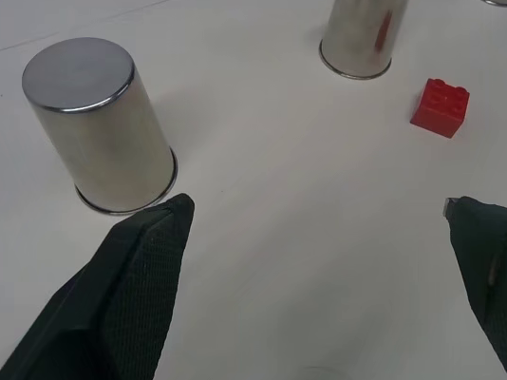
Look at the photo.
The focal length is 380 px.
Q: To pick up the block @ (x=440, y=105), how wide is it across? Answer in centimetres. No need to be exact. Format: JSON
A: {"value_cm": 3}
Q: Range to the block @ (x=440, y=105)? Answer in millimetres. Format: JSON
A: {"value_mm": 258}
